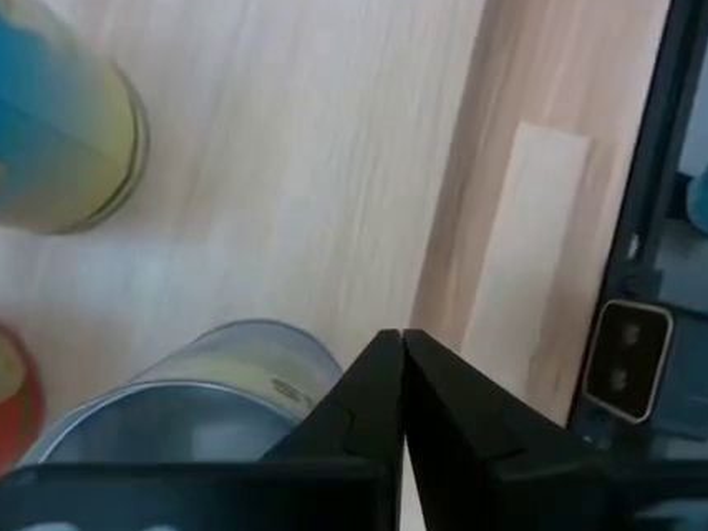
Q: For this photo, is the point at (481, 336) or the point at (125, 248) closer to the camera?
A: point at (125, 248)
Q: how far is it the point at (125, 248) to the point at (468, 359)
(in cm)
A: 15
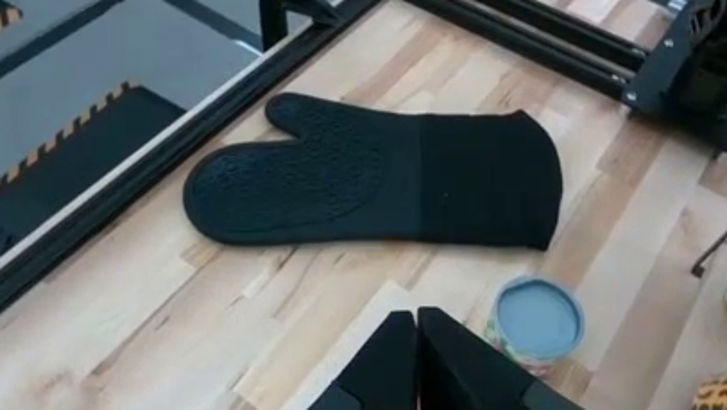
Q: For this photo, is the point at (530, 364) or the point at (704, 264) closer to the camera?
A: point at (530, 364)
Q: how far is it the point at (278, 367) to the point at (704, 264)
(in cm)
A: 38
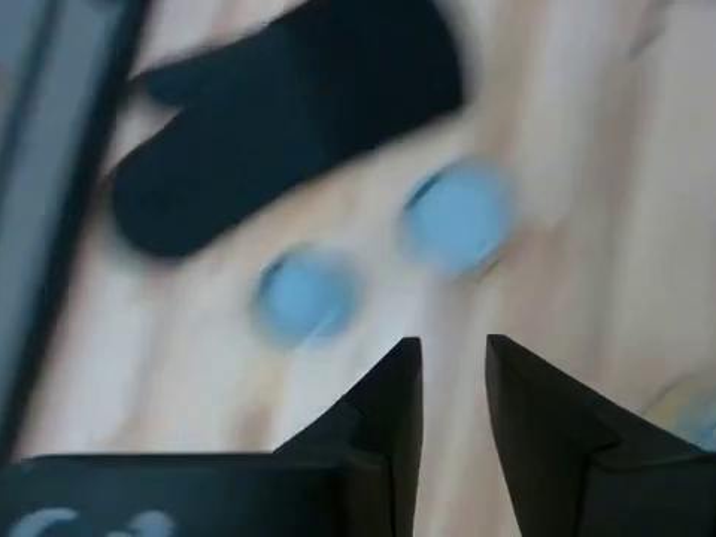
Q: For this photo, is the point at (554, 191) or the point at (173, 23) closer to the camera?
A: point at (554, 191)
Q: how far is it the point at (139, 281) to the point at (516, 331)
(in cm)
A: 31
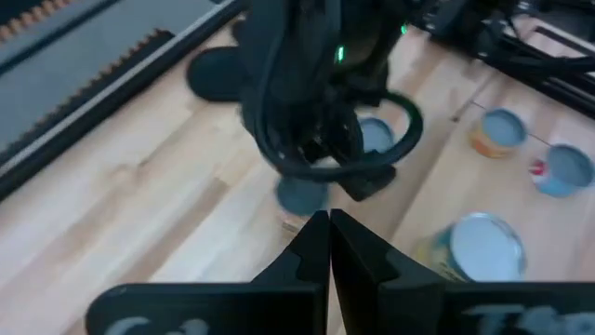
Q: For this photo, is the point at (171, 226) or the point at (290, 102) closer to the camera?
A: point at (290, 102)
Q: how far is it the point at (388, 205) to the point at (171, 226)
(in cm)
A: 30
